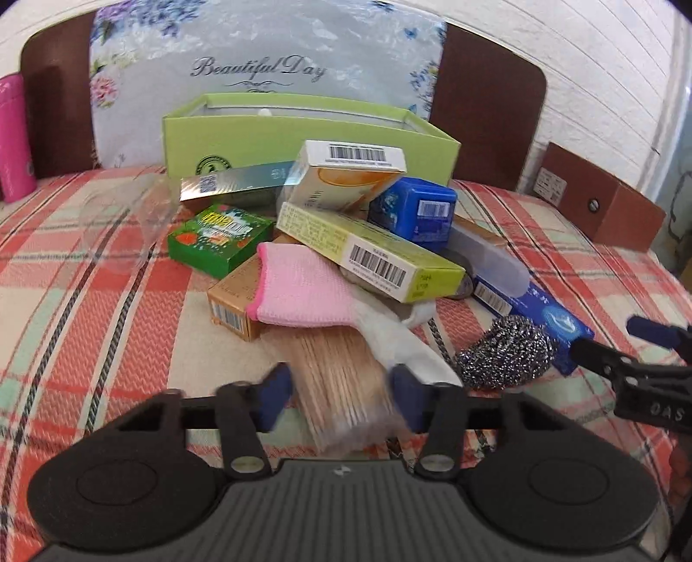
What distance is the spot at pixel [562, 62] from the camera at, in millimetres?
Roughly 347 mm.
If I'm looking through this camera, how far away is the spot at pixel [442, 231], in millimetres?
The camera is 243 mm from the spot at pixel [442, 231].
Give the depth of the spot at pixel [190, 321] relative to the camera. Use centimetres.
It's about 18 cm away.
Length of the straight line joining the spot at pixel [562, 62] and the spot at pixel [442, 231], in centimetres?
Around 48 cm, point to point.
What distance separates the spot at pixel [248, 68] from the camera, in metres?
Maybe 0.31 m.
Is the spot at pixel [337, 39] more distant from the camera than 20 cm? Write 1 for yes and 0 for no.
1
